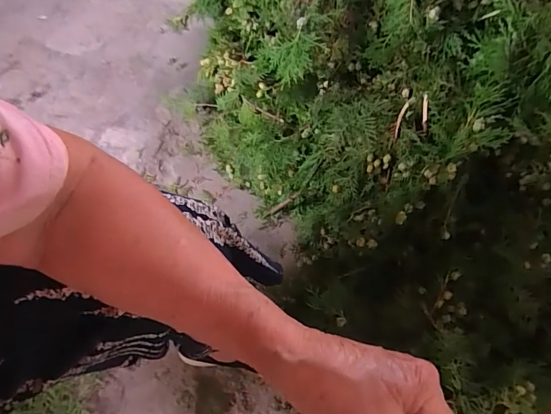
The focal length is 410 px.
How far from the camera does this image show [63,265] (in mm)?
272

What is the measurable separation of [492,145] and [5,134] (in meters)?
0.52

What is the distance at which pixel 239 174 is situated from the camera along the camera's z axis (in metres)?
0.78

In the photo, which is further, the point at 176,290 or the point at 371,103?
the point at 371,103

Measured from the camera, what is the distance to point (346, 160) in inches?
25.59

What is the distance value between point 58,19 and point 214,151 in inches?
22.75

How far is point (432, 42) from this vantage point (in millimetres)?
620

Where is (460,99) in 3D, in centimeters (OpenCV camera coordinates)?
(26.5, -15.2, 58.1)

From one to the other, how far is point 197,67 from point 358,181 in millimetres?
531

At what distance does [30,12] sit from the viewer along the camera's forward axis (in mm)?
1046

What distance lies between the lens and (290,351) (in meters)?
0.23

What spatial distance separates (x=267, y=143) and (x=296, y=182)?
85mm

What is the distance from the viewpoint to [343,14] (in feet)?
2.21

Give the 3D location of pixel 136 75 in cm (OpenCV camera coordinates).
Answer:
(-31.5, -29.5, 96.8)

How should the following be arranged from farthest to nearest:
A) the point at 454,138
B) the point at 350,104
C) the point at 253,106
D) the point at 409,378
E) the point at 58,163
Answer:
the point at 253,106 > the point at 350,104 > the point at 454,138 > the point at 58,163 > the point at 409,378

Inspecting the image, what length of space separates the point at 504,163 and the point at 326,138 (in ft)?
0.89

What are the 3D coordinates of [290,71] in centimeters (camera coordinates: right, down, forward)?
(2.2, -17.9, 56.0)

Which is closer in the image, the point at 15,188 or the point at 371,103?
the point at 15,188

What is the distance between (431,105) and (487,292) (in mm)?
276

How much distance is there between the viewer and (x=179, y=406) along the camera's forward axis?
65.1 cm

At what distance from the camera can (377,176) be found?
2.116ft

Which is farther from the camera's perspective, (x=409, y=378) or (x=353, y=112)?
(x=353, y=112)

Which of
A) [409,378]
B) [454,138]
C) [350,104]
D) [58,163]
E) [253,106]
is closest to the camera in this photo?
[409,378]
